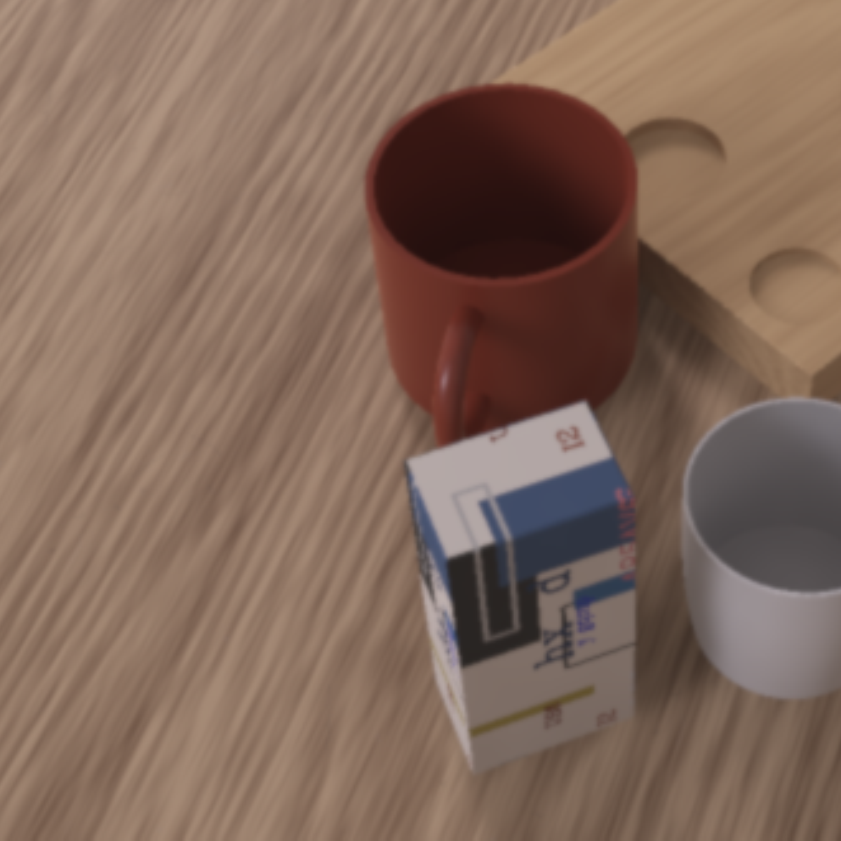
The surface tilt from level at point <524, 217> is 90°.
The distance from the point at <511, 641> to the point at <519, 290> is 0.126 metres.
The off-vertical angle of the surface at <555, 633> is 0°.
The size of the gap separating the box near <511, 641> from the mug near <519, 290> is 0.056 metres.
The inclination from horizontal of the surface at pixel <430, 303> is 90°.
